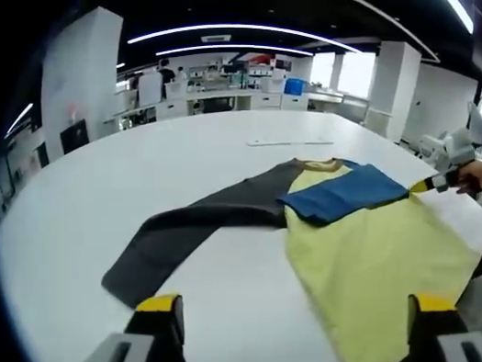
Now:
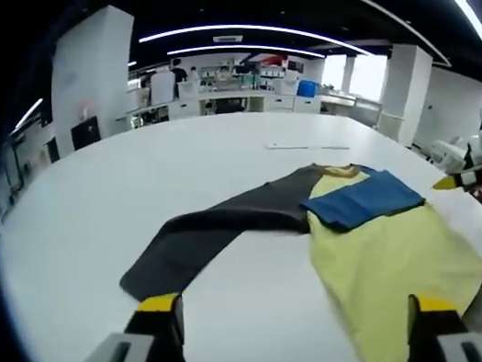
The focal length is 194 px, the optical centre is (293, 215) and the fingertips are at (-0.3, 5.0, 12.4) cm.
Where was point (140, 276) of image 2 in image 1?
[120, 275]
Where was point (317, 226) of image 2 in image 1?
[293, 220]
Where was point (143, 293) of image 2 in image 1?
[124, 292]
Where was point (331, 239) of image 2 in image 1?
[309, 233]
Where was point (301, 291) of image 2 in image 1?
[276, 286]
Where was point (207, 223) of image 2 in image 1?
[186, 220]
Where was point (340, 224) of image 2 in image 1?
[318, 218]
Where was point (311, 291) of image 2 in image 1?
[288, 287]
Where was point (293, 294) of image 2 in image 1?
[267, 289]
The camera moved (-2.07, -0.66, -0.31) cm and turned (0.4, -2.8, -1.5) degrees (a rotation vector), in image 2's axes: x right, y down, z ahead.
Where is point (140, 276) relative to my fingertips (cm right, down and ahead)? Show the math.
In image 1: (120, 275)
Lens distortion: too large to triangulate
Estimated depth: about 18.2 cm
Right of the camera: about -19.8 cm
Down from the camera: about 7.8 cm
Offset = (right, down, depth) - fingertips = (-19.8, 7.8, 18.2) - (-0.3, 5.0, 12.4) = (-19.5, 2.8, 5.8) cm
If I closed now, would that point be between the fingertips? no
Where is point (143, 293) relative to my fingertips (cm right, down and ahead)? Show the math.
In image 1: (124, 292)
Lens distortion: too large to triangulate
Estimated depth: about 16.6 cm
Right of the camera: about -18.1 cm
Down from the camera: about 9.4 cm
Offset = (right, down, depth) - fingertips = (-18.1, 9.4, 16.6) - (-0.3, 5.0, 12.4) = (-17.8, 4.4, 4.2) cm
If I closed now, would that point be between the fingertips? no
